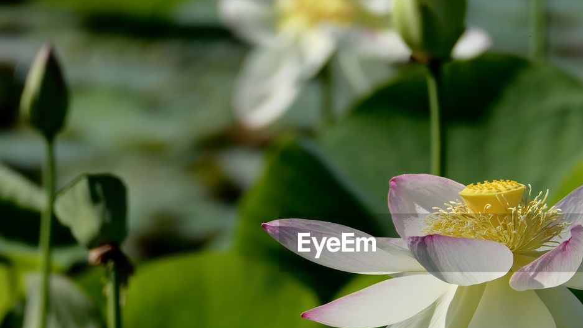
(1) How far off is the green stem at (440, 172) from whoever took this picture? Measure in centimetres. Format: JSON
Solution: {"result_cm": 73.1}
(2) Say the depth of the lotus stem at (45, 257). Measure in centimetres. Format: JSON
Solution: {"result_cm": 80.6}
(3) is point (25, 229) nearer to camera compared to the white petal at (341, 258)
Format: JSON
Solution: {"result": false}
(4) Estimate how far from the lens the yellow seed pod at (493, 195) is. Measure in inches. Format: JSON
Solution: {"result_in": 23.9}
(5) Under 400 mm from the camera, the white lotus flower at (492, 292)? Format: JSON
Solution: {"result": false}
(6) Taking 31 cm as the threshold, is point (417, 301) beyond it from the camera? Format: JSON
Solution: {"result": true}
